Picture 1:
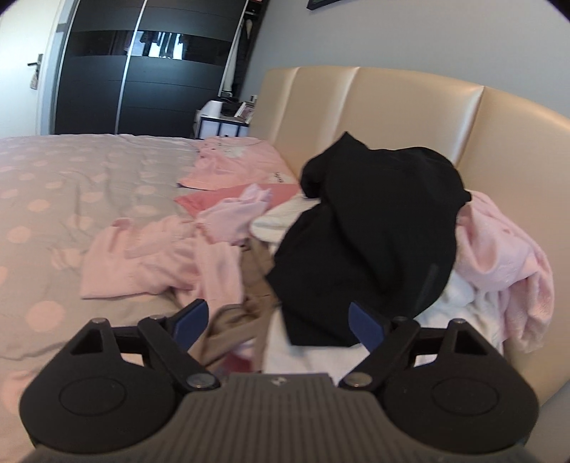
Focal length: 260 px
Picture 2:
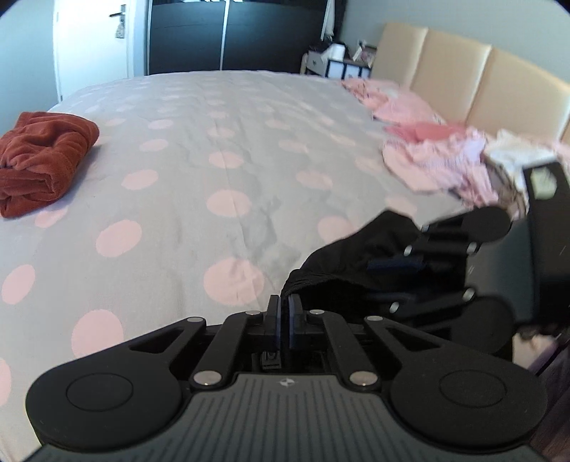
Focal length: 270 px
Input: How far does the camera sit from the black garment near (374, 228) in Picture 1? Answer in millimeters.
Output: The depth of the black garment near (374, 228) in Picture 1 is 252 millimeters.
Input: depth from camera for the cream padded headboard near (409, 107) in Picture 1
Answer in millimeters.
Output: The cream padded headboard near (409, 107) in Picture 1 has a depth from the camera of 561 millimeters.
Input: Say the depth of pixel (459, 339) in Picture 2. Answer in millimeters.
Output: Judging by eye, pixel (459, 339) in Picture 2 is 138 millimeters from the camera.
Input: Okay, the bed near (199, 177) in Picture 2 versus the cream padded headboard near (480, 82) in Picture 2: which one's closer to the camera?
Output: Comparing the bed near (199, 177) in Picture 2 and the cream padded headboard near (480, 82) in Picture 2, the smaller distance from the camera belongs to the bed.
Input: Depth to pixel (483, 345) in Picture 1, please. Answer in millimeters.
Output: From where the picture was taken, pixel (483, 345) in Picture 1 is about 63 millimeters away.
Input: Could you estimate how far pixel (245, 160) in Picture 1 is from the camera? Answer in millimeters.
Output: In camera coordinates, pixel (245, 160) in Picture 1 has a depth of 1015 millimeters.
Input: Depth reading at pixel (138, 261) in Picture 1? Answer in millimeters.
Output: Judging by eye, pixel (138, 261) in Picture 1 is 412 millimeters from the camera.
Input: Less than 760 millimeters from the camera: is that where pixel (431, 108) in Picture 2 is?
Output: no
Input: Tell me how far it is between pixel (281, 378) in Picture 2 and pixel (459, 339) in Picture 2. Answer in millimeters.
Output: Going straight from pixel (281, 378) in Picture 2 to pixel (459, 339) in Picture 2 covers 142 millimeters.
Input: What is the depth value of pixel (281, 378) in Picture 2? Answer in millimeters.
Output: From the lens, pixel (281, 378) in Picture 2 is about 60 millimeters away.
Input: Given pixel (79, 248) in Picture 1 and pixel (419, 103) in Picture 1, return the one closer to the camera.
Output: Looking at pixel (79, 248) in Picture 1 and pixel (419, 103) in Picture 1, the camera sits closer to pixel (79, 248) in Picture 1.
